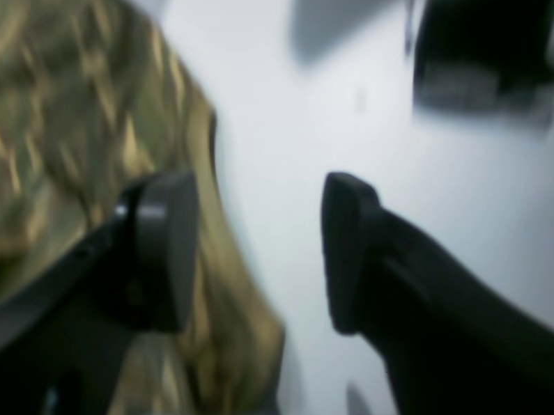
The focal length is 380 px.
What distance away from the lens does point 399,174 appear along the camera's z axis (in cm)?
21.8

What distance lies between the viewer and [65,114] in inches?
11.58

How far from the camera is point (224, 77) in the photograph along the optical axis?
266 mm

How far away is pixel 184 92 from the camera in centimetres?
26.8

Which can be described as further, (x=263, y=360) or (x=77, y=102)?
(x=77, y=102)

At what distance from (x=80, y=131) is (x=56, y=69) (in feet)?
0.224

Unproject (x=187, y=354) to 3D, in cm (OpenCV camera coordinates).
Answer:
(-5.2, 8.5, 21.7)

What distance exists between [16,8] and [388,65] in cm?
33.8

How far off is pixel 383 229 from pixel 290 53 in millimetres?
206

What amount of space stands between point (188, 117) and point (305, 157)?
0.088 metres

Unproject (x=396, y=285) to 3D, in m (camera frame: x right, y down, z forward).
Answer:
(0.023, 0.015, 0.074)

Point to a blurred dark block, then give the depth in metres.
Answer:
(487, 40), 0.200 metres

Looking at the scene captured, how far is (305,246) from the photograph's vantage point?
22.0cm

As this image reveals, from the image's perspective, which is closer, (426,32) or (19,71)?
(426,32)

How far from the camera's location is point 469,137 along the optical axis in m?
0.214

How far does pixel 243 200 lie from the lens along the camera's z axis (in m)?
0.238

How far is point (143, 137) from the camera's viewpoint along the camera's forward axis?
0.268m
